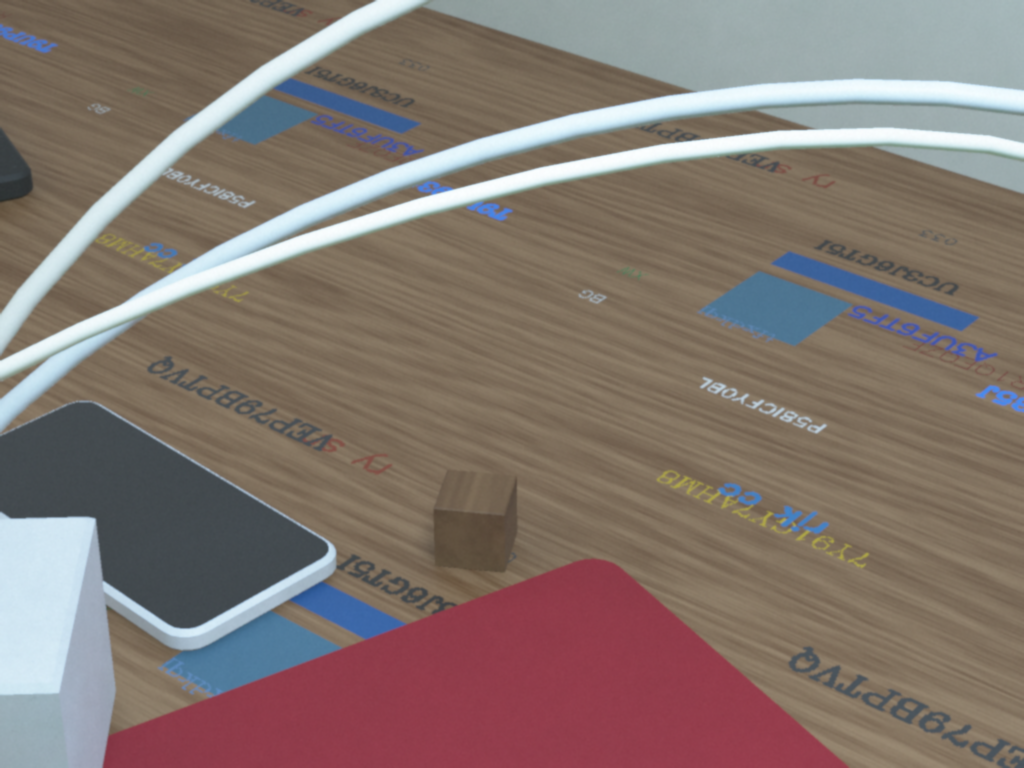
Along the viewing direction, how far away is the cube @ 475,521? Answer in centimeters.
76.1
I'm trying to tell which is farther from the camera, the phone @ 159,525 or the spot at pixel 223,290.
spot at pixel 223,290
Find the depth of the spot at pixel 989,133. Answer in centimeters.
100.4
Given the spot at pixel 382,168 and the spot at pixel 209,625, return the one farther from the camera.
spot at pixel 382,168
